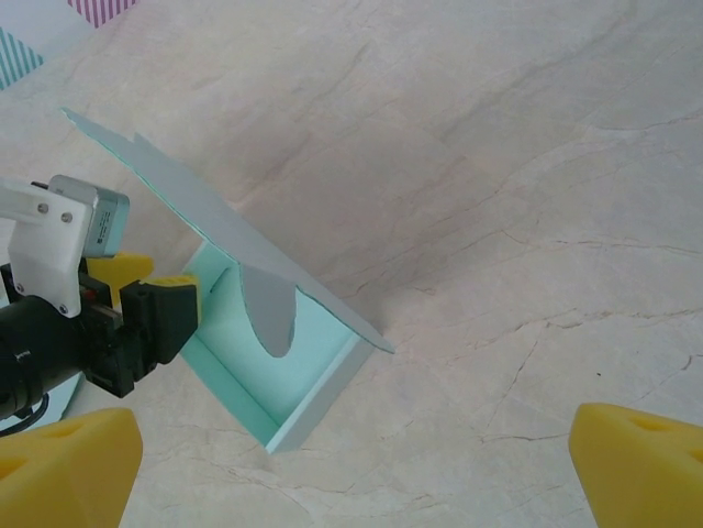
Please tell me the depth of the spot at column 145, row 468 as seen from the camera. In cm, please. Roughly is fine. Don't use digits. Answer: Thirty-five centimetres.
Give an estimate of the distance between the spot at column 646, row 79 and the spot at column 558, row 498. In cm, please. Roughly is fine. Don't use digits. Answer: Twenty-eight centimetres.
Which sits closer to the camera, the spot at column 357, row 87 or the spot at column 502, row 512, in this frame? Answer: The spot at column 502, row 512.
Which one's further back, the spot at column 475, row 65 or the spot at column 646, row 79? Answer: The spot at column 475, row 65.
Report the point-to-point distance between the spot at column 371, row 29 and the spot at column 357, row 87. In cm, please. Roughly is fine. Don't use digits. Answer: Six centimetres.
What's the distance to the spot at column 371, row 29 from the camera position (cm)? Roughly is fine. Don't use digits. Answer: Thirty-nine centimetres.
